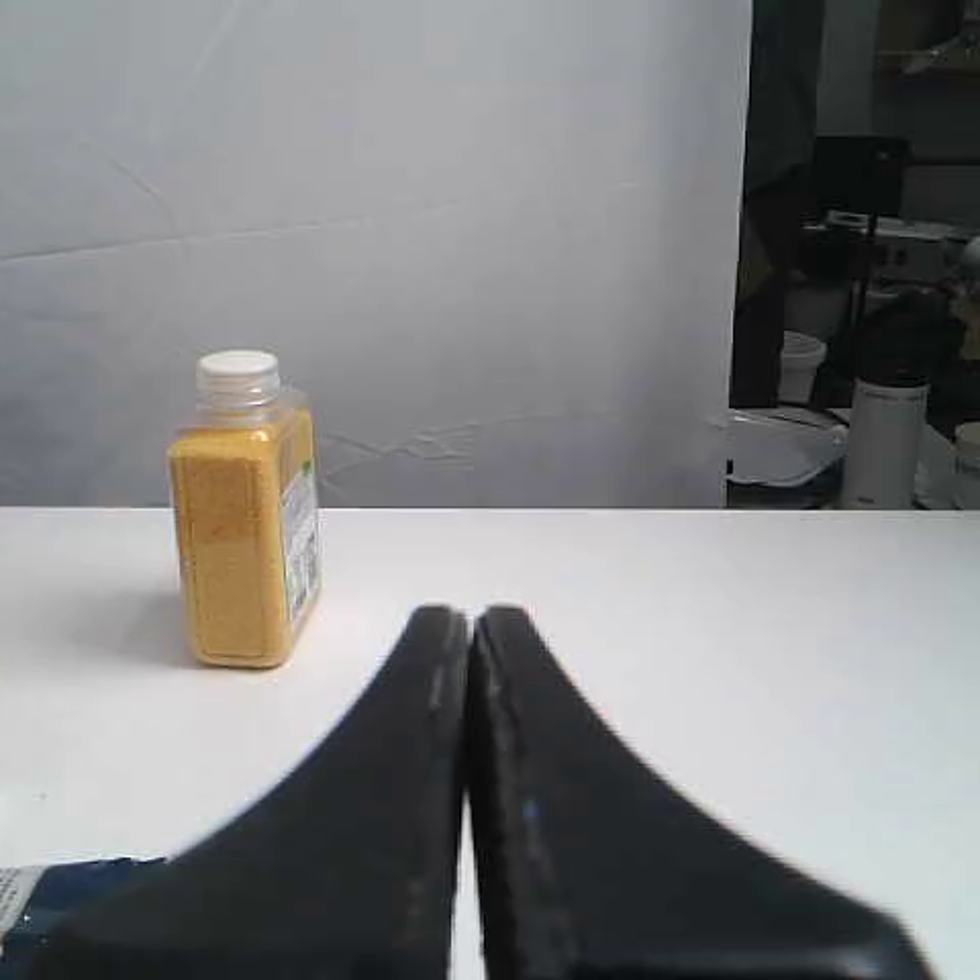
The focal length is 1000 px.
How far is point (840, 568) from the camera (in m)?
0.64
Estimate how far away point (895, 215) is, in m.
3.89
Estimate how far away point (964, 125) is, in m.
3.72
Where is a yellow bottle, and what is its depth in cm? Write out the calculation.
Position in the image: (246, 464)
Edges: (237, 351), (252, 667)
Size in pixels = √((252 − 237)² + (667 − 351)²) = 316 px
True size ≈ 16.5 cm
Distance = focal length × true size / size in pixels = 1000 × 16.5 / 316 = 52.2 cm
